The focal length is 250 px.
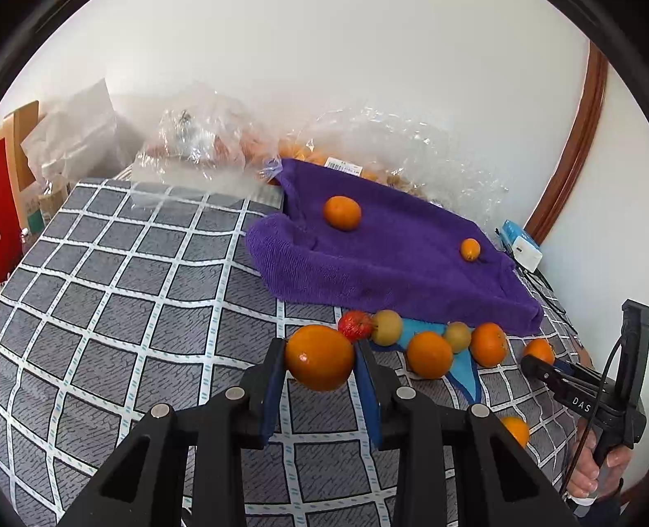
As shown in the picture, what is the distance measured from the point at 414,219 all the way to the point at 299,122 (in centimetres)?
27.4

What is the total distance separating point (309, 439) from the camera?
0.10 m

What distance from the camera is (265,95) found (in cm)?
37.9

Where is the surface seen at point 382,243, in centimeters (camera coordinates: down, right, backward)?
(-2.2, 6.3, -27.1)

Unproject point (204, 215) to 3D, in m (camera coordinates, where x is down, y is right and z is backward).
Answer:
(-0.047, -0.111, -0.215)

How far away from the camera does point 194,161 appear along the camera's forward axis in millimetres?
244

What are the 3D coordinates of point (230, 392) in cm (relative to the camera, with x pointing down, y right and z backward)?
(4.2, -3.1, -7.1)

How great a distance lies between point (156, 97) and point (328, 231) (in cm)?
45.9

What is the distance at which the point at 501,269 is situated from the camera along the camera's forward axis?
305 millimetres

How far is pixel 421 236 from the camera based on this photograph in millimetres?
327

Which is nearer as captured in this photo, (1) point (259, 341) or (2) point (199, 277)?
(1) point (259, 341)

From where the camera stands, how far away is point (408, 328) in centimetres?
19.0

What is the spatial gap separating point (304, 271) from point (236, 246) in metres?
0.07

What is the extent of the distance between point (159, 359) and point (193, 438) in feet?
0.24

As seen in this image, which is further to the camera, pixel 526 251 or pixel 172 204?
pixel 526 251

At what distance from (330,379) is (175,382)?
0.267 ft

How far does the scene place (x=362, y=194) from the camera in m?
0.34

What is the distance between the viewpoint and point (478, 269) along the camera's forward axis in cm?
31.5

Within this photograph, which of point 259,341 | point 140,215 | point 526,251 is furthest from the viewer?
point 526,251

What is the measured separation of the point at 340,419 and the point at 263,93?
1.601ft

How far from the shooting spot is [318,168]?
0.32 meters

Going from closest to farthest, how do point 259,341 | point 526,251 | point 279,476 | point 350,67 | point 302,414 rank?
point 279,476 < point 302,414 < point 259,341 < point 350,67 < point 526,251

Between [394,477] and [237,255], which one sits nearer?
[394,477]
